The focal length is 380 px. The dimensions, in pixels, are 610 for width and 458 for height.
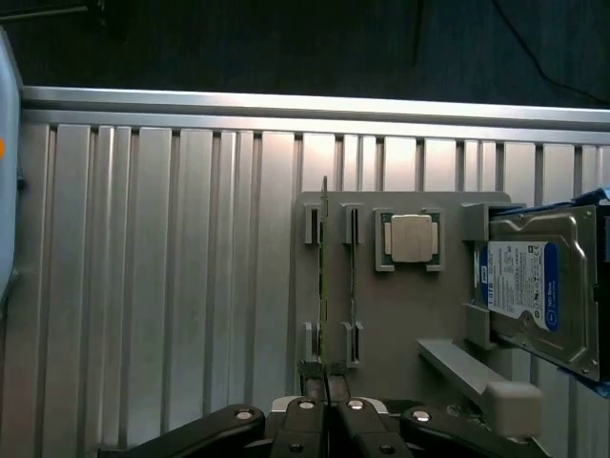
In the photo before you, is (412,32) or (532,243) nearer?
(532,243)

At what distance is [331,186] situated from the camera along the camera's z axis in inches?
14.36

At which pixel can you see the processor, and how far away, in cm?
[412, 238], 34.4 cm

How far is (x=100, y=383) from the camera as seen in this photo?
35.6cm

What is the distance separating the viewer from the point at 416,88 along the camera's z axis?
1243mm

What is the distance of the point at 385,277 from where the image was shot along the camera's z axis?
1.167 feet

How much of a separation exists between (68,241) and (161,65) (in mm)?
1045

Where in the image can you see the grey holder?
(400, 316)

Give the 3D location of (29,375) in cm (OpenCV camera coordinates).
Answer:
(-26.2, 13.5, 35.3)

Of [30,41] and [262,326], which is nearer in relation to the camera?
[262,326]

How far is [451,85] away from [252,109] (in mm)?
1103

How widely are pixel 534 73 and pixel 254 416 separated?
1534 millimetres

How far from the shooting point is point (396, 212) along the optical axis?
35.0cm

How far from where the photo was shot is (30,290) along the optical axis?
356mm

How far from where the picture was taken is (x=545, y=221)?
0.827 ft

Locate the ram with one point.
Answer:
[324, 259]

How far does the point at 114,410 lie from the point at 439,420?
357 mm

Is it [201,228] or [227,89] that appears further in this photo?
[227,89]

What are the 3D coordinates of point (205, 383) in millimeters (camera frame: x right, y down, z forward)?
(-95, 143, 357)

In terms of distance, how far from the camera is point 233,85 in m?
1.218
